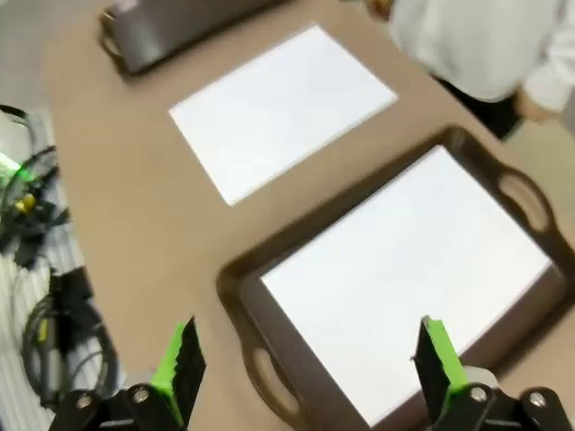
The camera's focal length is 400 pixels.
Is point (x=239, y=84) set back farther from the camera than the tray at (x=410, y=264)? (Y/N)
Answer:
Y.
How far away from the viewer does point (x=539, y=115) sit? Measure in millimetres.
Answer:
601 mm.
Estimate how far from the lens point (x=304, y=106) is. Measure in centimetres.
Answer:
57.3 cm.
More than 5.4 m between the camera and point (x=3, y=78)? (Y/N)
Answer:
N.
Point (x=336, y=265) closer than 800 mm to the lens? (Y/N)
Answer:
Y.
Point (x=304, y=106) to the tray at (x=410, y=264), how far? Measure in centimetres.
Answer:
28.0 cm.
